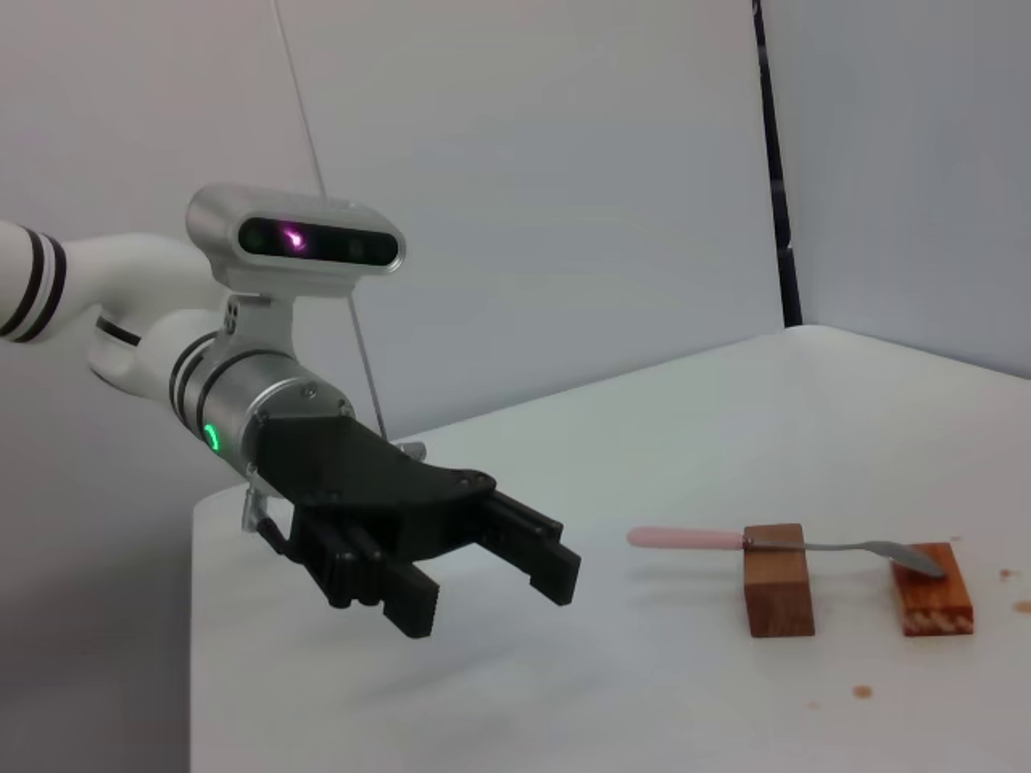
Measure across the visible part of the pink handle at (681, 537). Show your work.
True span: about 5.9 cm
Endpoints: (627, 537), (743, 539)
Span in the image = sqrt((743 - 627)^2 + (539 - 537)^2) = 116 px
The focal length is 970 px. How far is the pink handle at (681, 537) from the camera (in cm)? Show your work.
Distance from the camera = focal length * true span / span in the image = 970 * 5.9 / 116 = 49.3 cm
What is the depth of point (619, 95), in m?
0.831
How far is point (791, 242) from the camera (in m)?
0.930
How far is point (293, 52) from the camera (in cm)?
74.5
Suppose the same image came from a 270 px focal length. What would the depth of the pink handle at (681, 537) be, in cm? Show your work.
Distance from the camera = focal length * true span / span in the image = 270 * 5.9 / 116 = 13.7 cm
